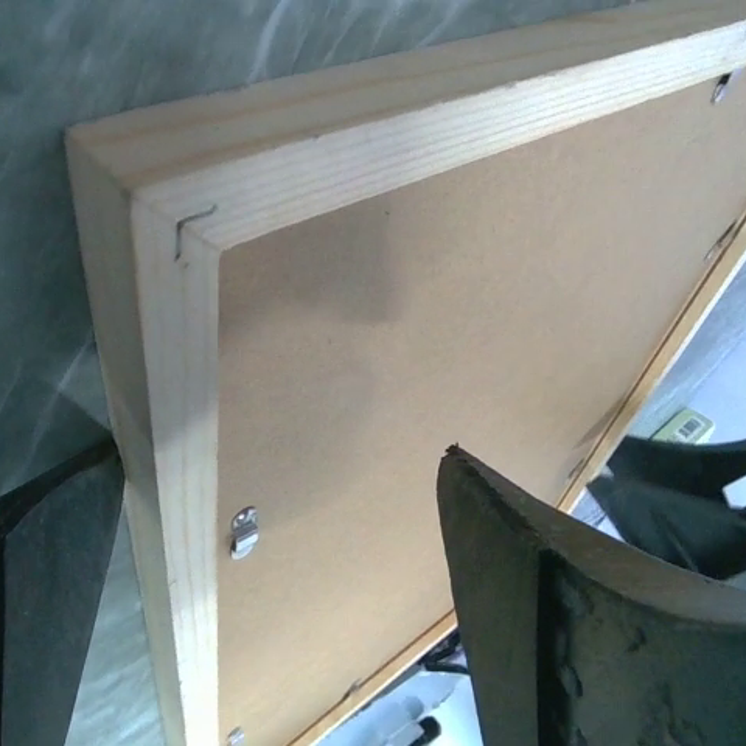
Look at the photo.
[request] How much further along its pointing direction must the tool tip go to reach the level of the brown rectangular backing board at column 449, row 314? [cm] Tell me briefly.
[reply] 5.9 centimeters more.
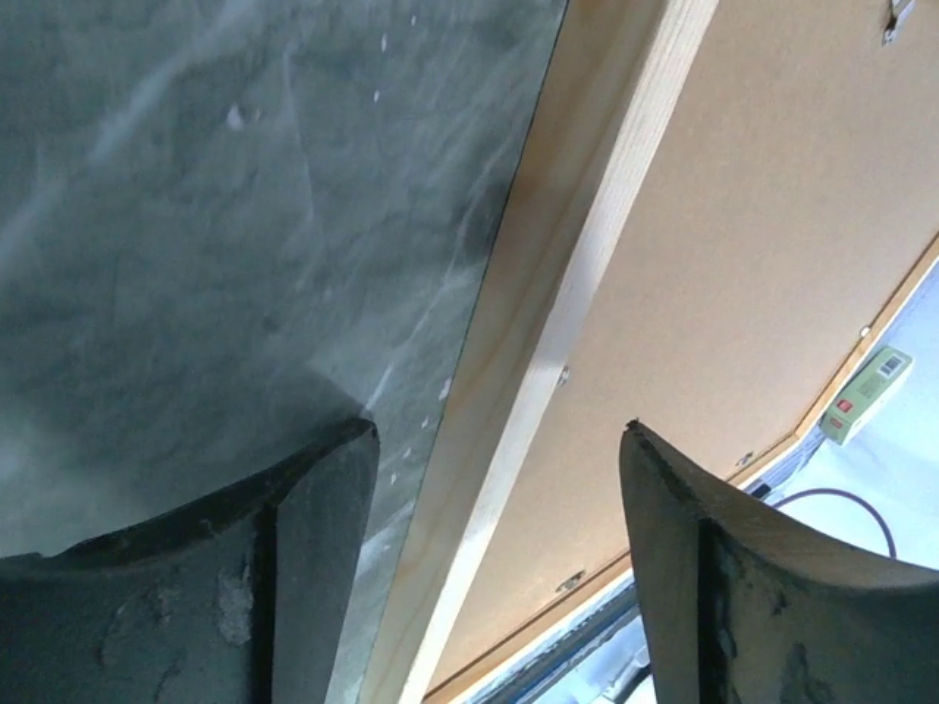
[request] How much further along its pointing direction must the tool tip go to reach the level of the brown rectangular backing board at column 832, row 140? [cm] Tell me briefly.
[reply] 12.8 centimeters more.
